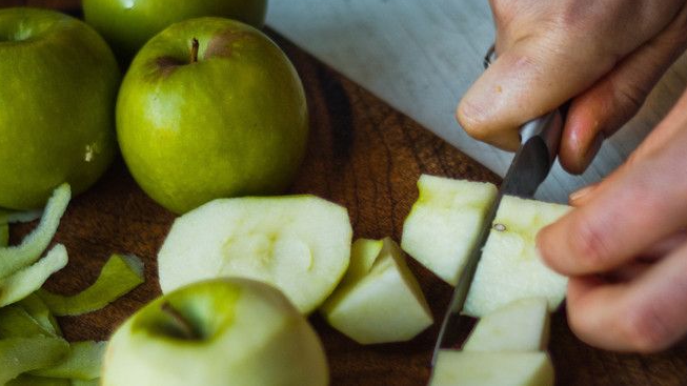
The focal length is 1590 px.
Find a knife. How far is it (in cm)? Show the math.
Pixel: (514, 185)
Opposite edges: (432, 364), (561, 107)
Size in pixels = sqrt((561 - 432)^2 + (364 - 107)^2) = 288 px
Real size: about 10.7 cm
Distance = focal length * real size / size in pixels = 1590 * 10.7 / 288 = 59.1 cm
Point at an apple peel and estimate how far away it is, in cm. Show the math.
Pixel: (100, 288)
Opposite edges: (51, 311), (143, 266)
Size in pixels = sqrt((143 - 51)^2 + (311 - 266)^2) = 102 px
Real size: about 3.9 cm
Distance = focal length * real size / size in pixels = 1590 * 3.9 / 102 = 60.8 cm
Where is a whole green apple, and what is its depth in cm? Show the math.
Pixel: (210, 114)
Opposite edges: (118, 133), (303, 95)
Size in pixels = sqrt((303 - 118)^2 + (133 - 95)^2) = 189 px
Real size: about 7.2 cm
Distance = focal length * real size / size in pixels = 1590 * 7.2 / 189 = 60.6 cm
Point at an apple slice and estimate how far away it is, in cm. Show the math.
Pixel: (261, 245)
Opposite edges: (162, 247), (349, 245)
Size in pixels = sqrt((349 - 162)^2 + (247 - 245)^2) = 187 px
Real size: about 7.0 cm
Distance = focal length * real size / size in pixels = 1590 * 7.0 / 187 = 59.5 cm
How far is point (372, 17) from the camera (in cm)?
75.3
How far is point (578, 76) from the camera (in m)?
0.594
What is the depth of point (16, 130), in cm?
61.0
